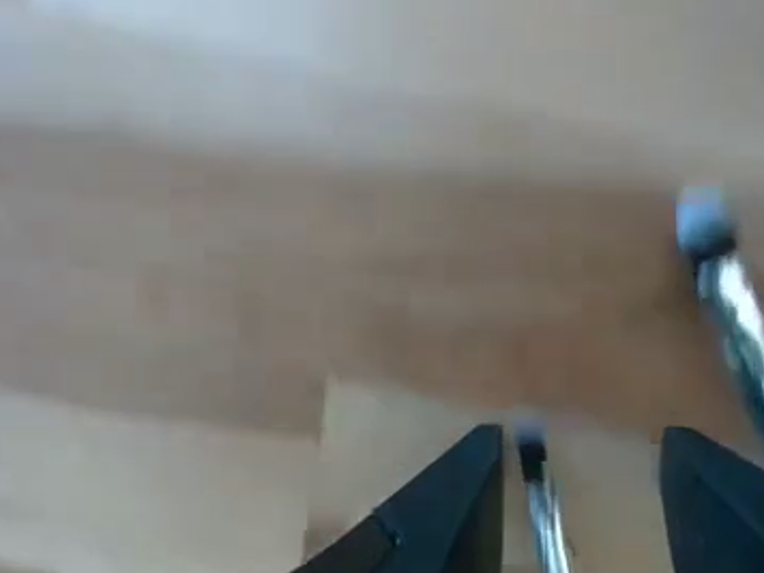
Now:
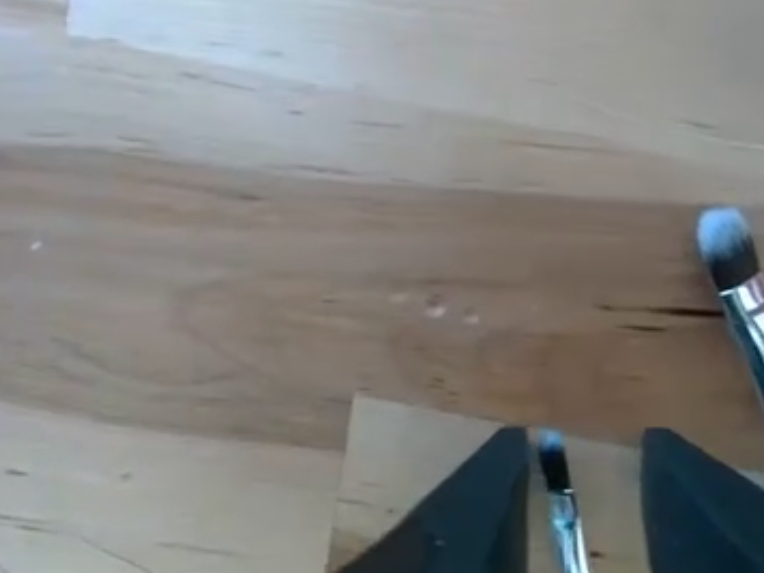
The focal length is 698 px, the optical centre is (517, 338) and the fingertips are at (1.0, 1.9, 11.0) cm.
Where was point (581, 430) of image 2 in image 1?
[559, 416]
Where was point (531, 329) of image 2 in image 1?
[508, 311]
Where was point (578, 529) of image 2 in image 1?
[556, 519]
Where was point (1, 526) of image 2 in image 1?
out of view
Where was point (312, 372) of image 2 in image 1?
[283, 355]
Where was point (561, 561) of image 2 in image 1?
[539, 552]
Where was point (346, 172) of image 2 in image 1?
[316, 148]
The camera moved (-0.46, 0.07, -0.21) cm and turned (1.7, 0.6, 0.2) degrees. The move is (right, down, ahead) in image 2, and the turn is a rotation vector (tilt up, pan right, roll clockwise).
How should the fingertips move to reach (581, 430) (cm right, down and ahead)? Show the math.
Same point in image 1: (559, 416)
Lens distortion: small
With the camera's turn undone = (559, 416) rotated by (-1.7, -0.6, -0.2) degrees = (552, 437)
Disparity in x = 552 - 581 = -29 px
Pixels from centre = 552 - 517 = 35 px
Depth = (focal length * move right - pixels from centre * move ahead) / disparity = (698 * (-0.46) - 35 * (-0.21)) / (-29) = (-321.08 - (-7.35)) / (-29) = -313.73 / (-29) = 10.8 cm
Right of the camera = (x - centre x) * depth / focal length = (581 - 517) * 10.8 / 698 = 1.0 cm
Down from the camera = (y - centre y) * depth / focal length = (430 - 338) * 10.8 / 698 = 1.4 cm
From the fingertips = (right, down, depth) - fingertips = (1.0, 1.4, 10.8) - (1.0, 1.9, 11.0) = (0.0, -0.5, -0.2) cm
Between the fingers? yes
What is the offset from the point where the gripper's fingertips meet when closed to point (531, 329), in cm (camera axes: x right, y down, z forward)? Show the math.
Same point in image 1: (508, 311)
Lens distortion: small
With the camera's turn undone = (508, 311) rotated by (-1.7, -0.6, -0.2) degrees = (501, 332)
Disparity in x = 501 - 531 = -30 px
Pixels from centre = 501 - 517 = -16 px
Depth = (focal length * move right - pixels from centre * move ahead) / disparity = (698 * (-0.46) - (-16) * (-0.21)) / (-30) = (-321.08 - 3.36) / (-30) = -324.44 / (-30) = 10.8 cm
Right of the camera = (x - centre x) * depth / focal length = (531 - 517) * 10.8 / 698 = 0.2 cm
Down from the camera = (y - centre y) * depth / focal length = (329 - 338) * 10.8 / 698 = -0.1 cm
From the fingertips = (right, down, depth) - fingertips = (0.2, -0.1, 10.8) - (1.0, 1.9, 11.0) = (-0.8, -2.0, -0.2) cm
Between the fingers? no
